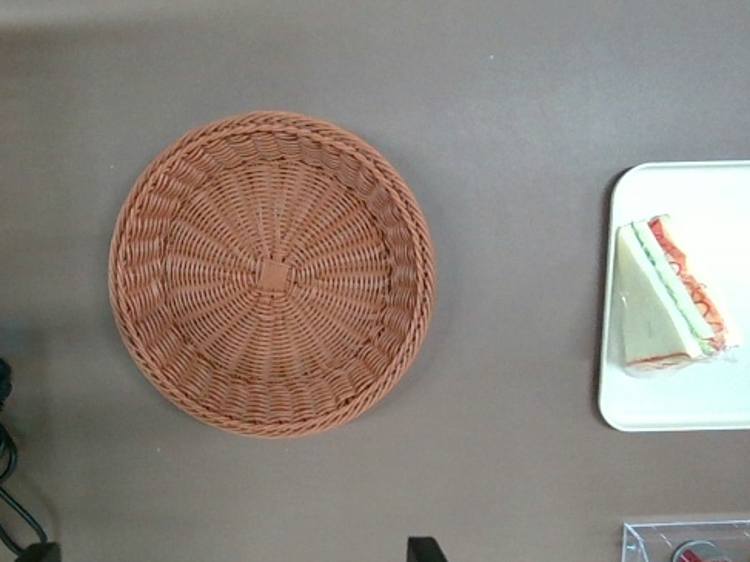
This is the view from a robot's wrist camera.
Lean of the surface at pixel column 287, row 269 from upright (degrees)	89
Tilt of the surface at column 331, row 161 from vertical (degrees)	32
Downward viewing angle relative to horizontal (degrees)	82
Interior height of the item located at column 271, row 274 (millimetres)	43
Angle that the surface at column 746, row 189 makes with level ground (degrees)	1
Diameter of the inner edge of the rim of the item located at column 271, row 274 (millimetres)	274
